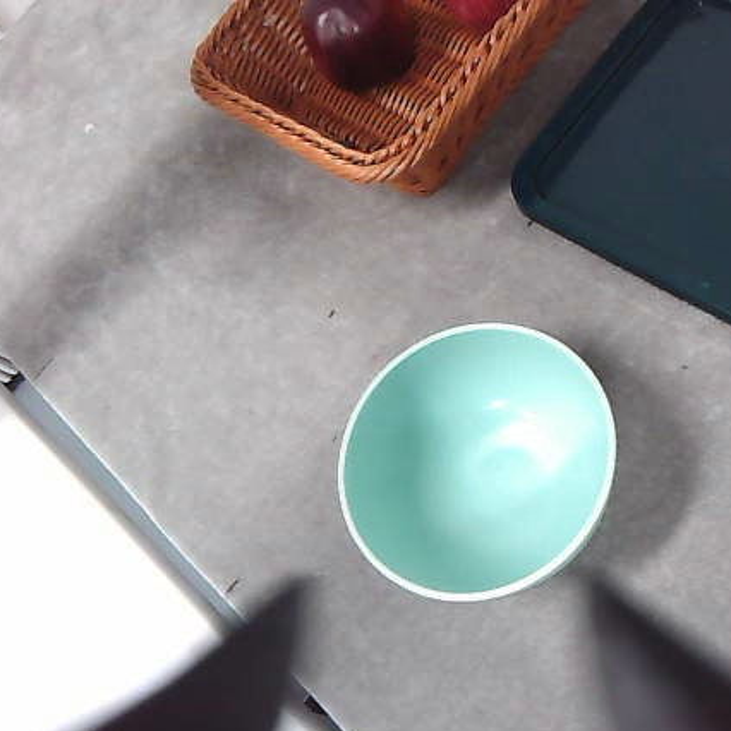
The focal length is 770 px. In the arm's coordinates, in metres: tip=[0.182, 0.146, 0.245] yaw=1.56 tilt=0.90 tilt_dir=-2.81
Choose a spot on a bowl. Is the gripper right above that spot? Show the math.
Bowl: at (477, 460)
Where the gripper would land: (654, 716)
Gap right in the image ≈ -0.065 m
Gap up in the image ≈ 0.112 m
Image right, in the arm's axes = (cos(yaw), sin(yaw)) = (cos(1.56), sin(1.56)) = (0.011, 1.000)
Image up, in the arm's axes = (-sin(yaw), cos(yaw)) = (-1.000, 0.011)
Move = gap right × image right + gap up × image up = -0.065 × (0.011, 1.000) + 0.112 × (-1.000, 0.011) = (-0.113, -0.064) m
Goal = tip + move = (0.182, 0.146) + (-0.113, -0.064) = (0.069, 0.082) m
Length of the move = √((-0.113)² + (-0.064)²) = 0.130 m
Lined up (within 0.02 m)? 0.130 ≥ 0.02, so no
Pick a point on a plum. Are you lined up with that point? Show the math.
Plum: at (361, 38)
Where the gripper would land: (654, 716)
Gap right in the image ≈ -0.114 m
Gap up in the image ≈ 0.358 m
Image right, in the arm's axes = (cos(yaw), sin(yaw)) = (cos(1.56), sin(1.56)) = (0.011, 1.000)
Image up, in the arm's axes = (-sin(yaw), cos(yaw)) = (-1.000, 0.011)
Move = gap right × image right + gap up × image up = -0.114 × (0.011, 1.000) + 0.358 × (-1.000, 0.011) = (-0.359, -0.110) m
Goal = tip + move = (0.182, 0.146) + (-0.359, -0.110) = (-0.177, 0.036) m
Length of the move = √((-0.359)² + (-0.110)²) = 0.375 m
Lined up (within 0.02 m)? 0.375 ≥ 0.02, so no
